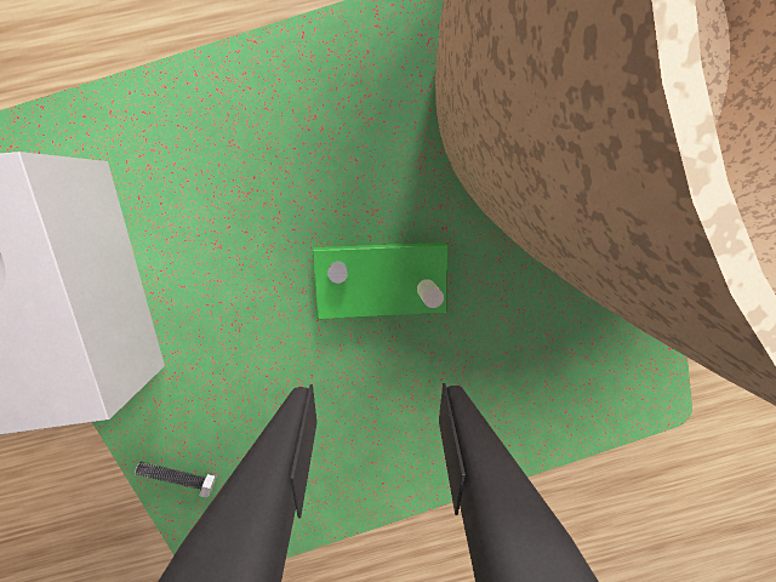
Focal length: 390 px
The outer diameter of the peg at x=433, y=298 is 1.1 centimeters.
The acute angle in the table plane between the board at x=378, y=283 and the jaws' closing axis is 2°.
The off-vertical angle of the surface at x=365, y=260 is 90°.
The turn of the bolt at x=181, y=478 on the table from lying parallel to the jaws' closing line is 21°.
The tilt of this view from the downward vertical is 16°.
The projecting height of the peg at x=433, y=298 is 2.0 centimeters.
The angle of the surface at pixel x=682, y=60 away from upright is 90°.
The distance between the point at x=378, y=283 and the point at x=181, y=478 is 17.2 centimeters.
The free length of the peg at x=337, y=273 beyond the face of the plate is 0.7 centimeters.
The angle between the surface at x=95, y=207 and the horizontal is 90°.
